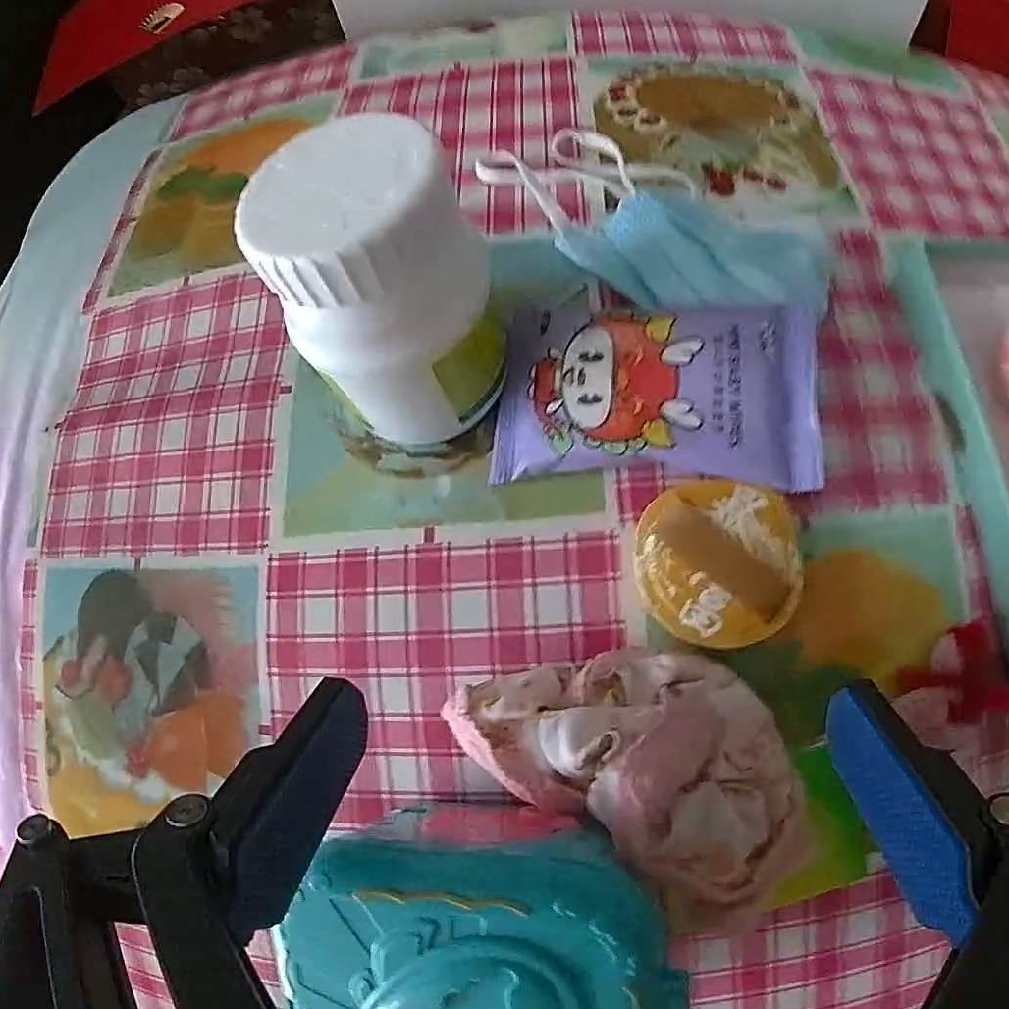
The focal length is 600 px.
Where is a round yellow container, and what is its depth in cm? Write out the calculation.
Position in the image: (717, 560)
Edge pixels: (632, 564), (803, 564)
Apparent size = 803 - 632 = 171 px
True size ≈ 5.1 cm
Depth = focal length * true size / apparent size = 600 * 5.1 / 171 = 17.9 cm
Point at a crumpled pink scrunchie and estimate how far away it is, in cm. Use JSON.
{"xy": [664, 776], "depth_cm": 12.7}
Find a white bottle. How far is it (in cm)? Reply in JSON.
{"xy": [380, 277], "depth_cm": 11.4}
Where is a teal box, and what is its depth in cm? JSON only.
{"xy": [478, 965], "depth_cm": 8.4}
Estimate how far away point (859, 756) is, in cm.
9.6
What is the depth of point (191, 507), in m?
0.191
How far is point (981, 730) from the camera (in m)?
0.174
